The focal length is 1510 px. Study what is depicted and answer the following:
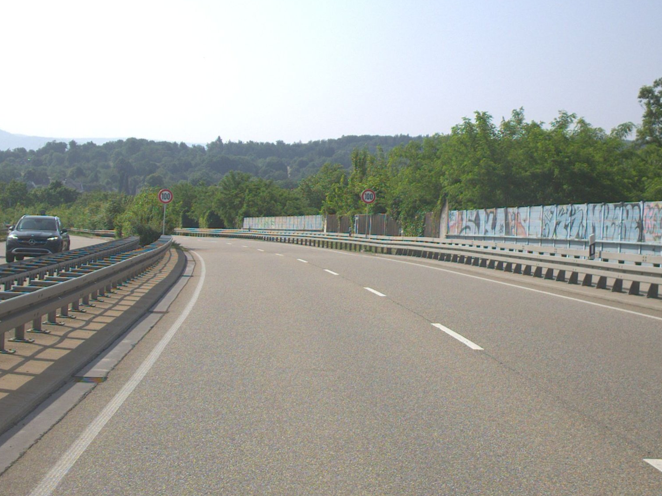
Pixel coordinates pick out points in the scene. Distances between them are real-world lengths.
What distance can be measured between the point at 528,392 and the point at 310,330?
717 cm

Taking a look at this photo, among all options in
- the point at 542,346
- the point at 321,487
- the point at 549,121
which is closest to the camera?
the point at 321,487

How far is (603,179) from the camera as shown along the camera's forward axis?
6598 cm

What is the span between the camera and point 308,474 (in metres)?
9.09

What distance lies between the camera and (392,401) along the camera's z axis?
1270 centimetres

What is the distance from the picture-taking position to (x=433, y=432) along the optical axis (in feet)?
35.7

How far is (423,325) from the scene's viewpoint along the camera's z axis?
21.5 m

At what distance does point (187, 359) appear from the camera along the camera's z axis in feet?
53.2

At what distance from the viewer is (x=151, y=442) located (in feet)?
33.9

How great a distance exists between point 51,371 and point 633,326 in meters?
10.3

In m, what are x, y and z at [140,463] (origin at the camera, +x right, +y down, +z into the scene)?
(-1.19, 1.34, 9.45)

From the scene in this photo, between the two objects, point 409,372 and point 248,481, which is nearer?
point 248,481

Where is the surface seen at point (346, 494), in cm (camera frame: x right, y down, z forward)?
(9, 137, 848)

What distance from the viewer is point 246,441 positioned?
10382mm

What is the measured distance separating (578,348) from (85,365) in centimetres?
632

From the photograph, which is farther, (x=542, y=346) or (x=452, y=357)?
(x=542, y=346)

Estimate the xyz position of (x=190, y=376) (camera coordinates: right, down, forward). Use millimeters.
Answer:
(-1344, 1220, 14455)

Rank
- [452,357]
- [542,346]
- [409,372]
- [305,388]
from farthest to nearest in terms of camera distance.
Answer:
[542,346] > [452,357] > [409,372] > [305,388]

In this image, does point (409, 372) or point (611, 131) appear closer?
point (409, 372)

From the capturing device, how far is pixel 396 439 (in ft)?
34.5

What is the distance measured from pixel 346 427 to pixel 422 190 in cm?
6897

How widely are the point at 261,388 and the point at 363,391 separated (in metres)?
0.95

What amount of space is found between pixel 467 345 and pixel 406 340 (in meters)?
0.90
